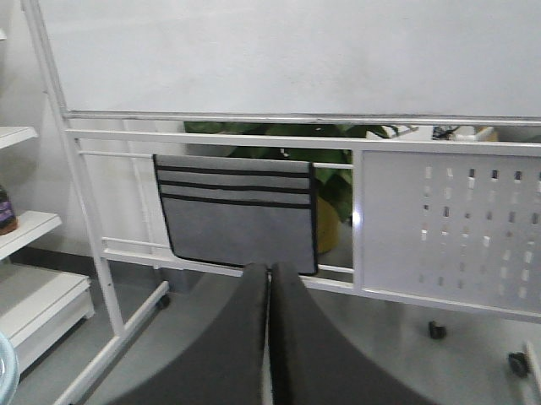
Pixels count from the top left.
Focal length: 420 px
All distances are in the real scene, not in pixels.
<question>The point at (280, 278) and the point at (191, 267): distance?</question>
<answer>101.5 cm.</answer>
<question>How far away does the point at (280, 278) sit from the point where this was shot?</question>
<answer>10.2 cm.</answer>
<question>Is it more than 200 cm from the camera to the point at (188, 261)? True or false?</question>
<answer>False.</answer>
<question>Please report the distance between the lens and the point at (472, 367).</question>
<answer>122.8 cm.</answer>
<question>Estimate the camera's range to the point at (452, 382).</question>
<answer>114.4 cm.</answer>
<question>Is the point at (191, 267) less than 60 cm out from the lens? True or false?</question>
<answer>False.</answer>
